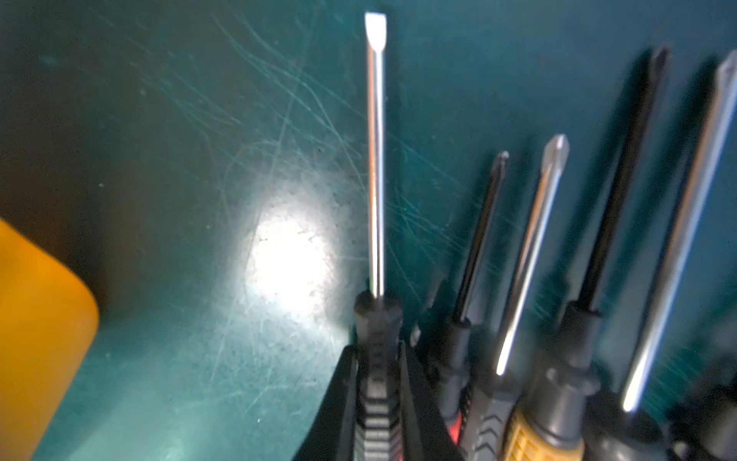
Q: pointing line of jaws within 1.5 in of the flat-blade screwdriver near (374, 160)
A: No.
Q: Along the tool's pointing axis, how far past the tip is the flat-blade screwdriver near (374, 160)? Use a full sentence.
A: The forward offset of the flat-blade screwdriver near (374, 160) from the gripper's fingertips along the gripper's axis is 0.9 cm.
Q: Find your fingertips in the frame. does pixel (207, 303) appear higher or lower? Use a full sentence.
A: In the frame, pixel (207, 303) appears higher than the fingertips.
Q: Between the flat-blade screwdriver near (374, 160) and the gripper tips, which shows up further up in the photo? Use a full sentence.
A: The flat-blade screwdriver near (374, 160) is further up in the photo.
